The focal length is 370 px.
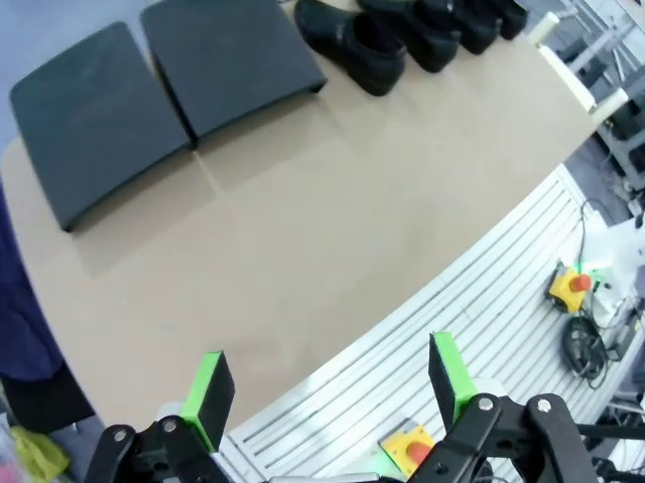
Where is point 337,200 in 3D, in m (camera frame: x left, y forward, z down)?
(-0.019, 0.539, -0.069)

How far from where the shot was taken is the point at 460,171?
594 mm

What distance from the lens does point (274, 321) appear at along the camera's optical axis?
0.479 m

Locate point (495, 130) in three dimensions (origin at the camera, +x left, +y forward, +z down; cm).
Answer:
(-33.5, 63.9, -22.9)

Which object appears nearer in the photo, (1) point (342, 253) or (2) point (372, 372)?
(1) point (342, 253)

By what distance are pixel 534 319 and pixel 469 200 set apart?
0.347 meters

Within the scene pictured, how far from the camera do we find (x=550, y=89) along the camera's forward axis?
0.720 meters

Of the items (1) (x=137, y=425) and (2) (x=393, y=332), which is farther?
(2) (x=393, y=332)

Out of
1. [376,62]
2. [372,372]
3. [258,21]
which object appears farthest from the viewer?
[372,372]

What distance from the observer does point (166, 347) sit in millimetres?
443

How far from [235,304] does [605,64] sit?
277.9 cm

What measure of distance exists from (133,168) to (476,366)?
0.686 m

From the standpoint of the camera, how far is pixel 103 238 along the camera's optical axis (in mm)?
461

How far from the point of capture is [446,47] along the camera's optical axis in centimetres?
57.7

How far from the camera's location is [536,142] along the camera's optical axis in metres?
0.656

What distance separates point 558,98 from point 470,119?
0.335 metres

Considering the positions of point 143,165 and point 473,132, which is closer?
point 143,165

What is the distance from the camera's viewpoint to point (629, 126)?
1.733 m

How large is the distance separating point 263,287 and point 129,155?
255 millimetres

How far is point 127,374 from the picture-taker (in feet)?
1.387

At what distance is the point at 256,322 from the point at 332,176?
0.795ft

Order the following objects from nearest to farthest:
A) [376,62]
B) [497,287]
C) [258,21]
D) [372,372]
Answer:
[258,21], [376,62], [372,372], [497,287]

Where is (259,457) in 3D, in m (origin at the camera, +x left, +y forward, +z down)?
(0.111, 0.551, 0.360)
